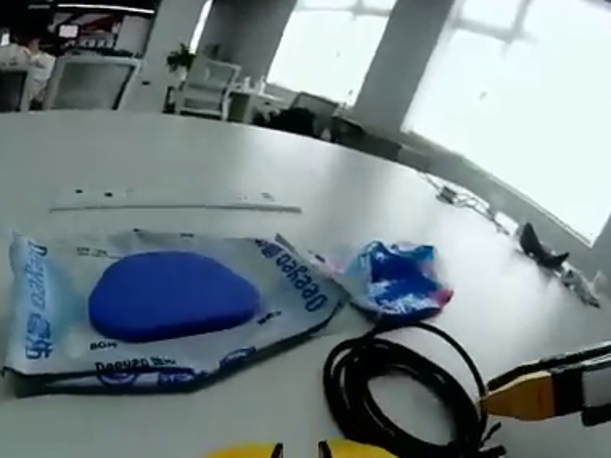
Input: I'm wondering how far the spot at pixel (256, 187) is from the spot at pixel (420, 37). I need it in millimeters. Tell me briefly.
Output: That's roughly 2875 mm.
Input: Which object has the greater depth, the spot at pixel (516, 282) or the spot at pixel (468, 87)? Tell me briefly.
Output: The spot at pixel (468, 87) is the more distant one.
Input: Order the spot at pixel (420, 37) and the spot at pixel (309, 444) by distance to the camera: which is closest? Tell me briefly.
Output: Looks like the spot at pixel (309, 444).
Input: Could you estimate how far the spot at pixel (145, 436) is from the camera? I need it in millimeters. Tell me briefly.
Output: Estimated at 116 mm.
